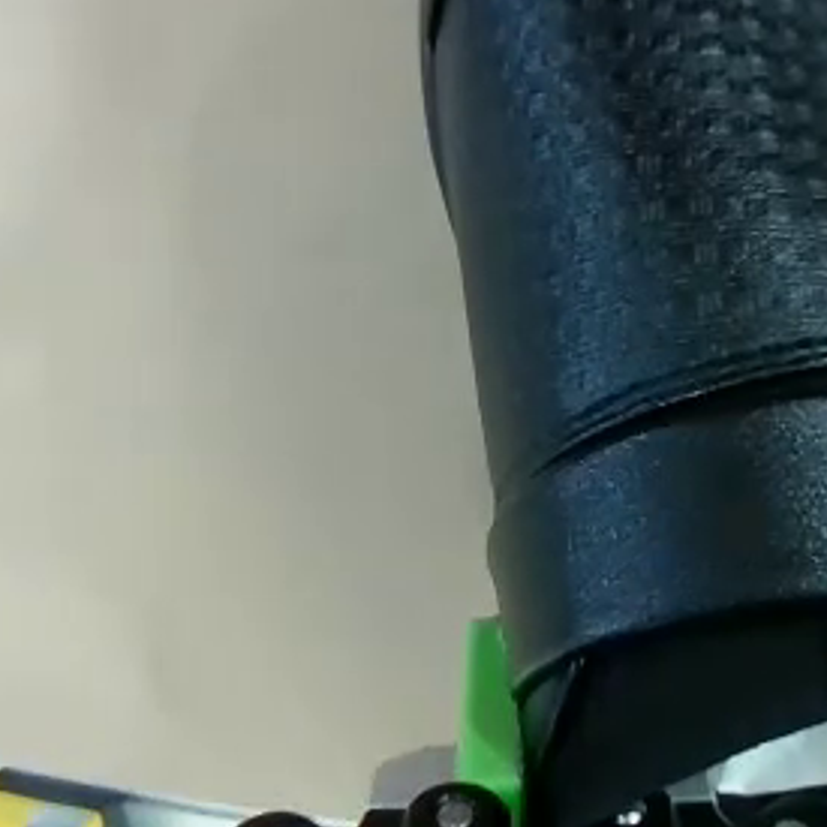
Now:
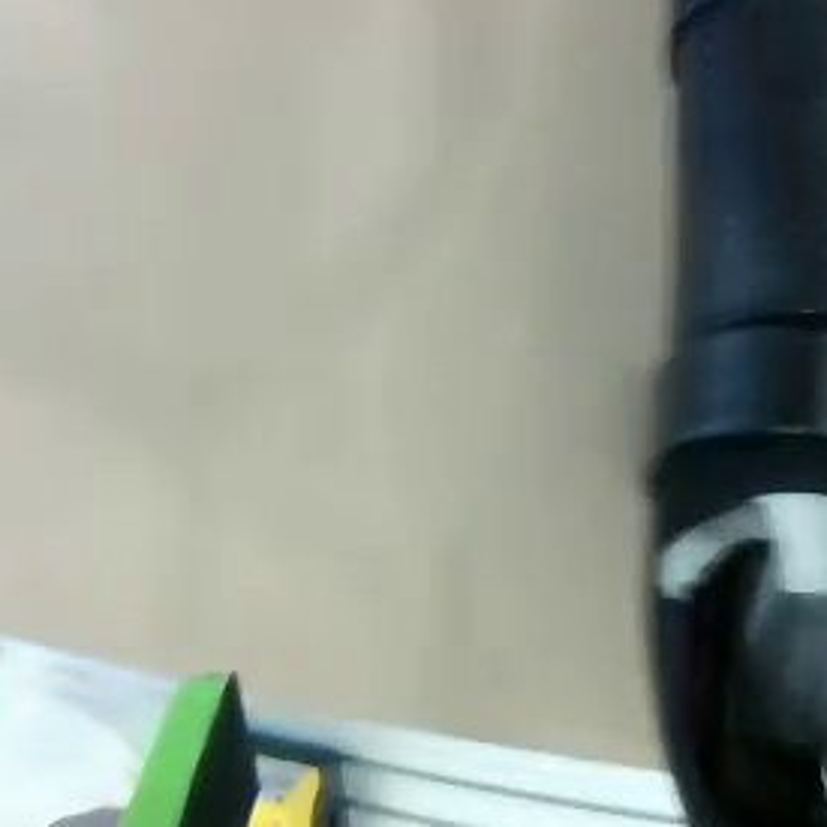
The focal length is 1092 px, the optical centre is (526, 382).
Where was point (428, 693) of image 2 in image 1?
[182, 746]
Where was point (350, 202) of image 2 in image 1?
[51, 208]
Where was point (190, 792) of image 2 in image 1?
on the gripper
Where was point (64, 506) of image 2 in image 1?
out of view
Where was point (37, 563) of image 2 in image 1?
out of view
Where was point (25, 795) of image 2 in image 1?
out of view
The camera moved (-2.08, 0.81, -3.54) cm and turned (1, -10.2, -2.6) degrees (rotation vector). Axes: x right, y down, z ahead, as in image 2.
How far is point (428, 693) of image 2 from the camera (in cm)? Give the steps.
Same point in image 1: (182, 746)
Lens distortion: too large to triangulate
Depth ≈ 35.7 cm
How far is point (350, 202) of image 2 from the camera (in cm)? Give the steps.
Same point in image 1: (51, 208)
Lens distortion: too large to triangulate
Depth ≈ 32.0 cm
